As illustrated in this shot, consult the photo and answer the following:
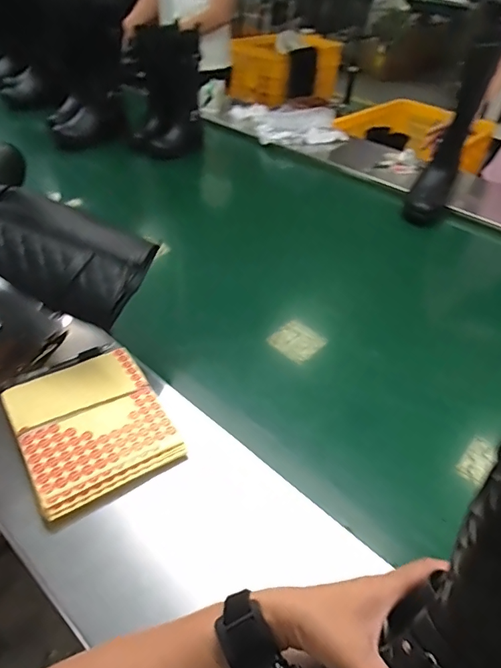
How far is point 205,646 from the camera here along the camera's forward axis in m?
0.327

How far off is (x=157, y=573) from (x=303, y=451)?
0.242 meters

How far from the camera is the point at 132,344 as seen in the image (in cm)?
59.4

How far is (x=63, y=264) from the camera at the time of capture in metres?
0.570

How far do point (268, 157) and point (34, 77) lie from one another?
0.922 meters

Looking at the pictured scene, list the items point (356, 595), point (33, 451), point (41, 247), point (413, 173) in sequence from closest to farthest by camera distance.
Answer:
point (356, 595) → point (33, 451) → point (41, 247) → point (413, 173)

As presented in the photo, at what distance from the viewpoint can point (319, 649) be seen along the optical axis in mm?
306

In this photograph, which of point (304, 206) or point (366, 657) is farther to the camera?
point (304, 206)

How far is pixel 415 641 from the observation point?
0.284 meters

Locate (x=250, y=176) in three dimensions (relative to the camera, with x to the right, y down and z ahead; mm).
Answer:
(1, -536, 1535)

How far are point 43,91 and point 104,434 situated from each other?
169.1cm

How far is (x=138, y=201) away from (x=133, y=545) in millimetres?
1052

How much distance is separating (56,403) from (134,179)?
2.803 feet

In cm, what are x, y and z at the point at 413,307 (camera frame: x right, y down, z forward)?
(49.0, -7.9, 134.4)

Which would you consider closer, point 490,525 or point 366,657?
point 490,525

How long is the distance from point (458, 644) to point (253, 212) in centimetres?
148.9

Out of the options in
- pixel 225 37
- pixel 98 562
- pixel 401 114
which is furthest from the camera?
pixel 225 37

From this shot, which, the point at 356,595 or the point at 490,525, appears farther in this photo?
the point at 356,595

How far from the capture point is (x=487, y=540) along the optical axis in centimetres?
23.7

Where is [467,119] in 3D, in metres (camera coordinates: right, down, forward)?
(0.482, -0.475, 0.993)

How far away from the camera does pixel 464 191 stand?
218.8 cm

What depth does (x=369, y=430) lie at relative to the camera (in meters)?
0.667

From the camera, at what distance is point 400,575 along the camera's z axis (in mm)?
338
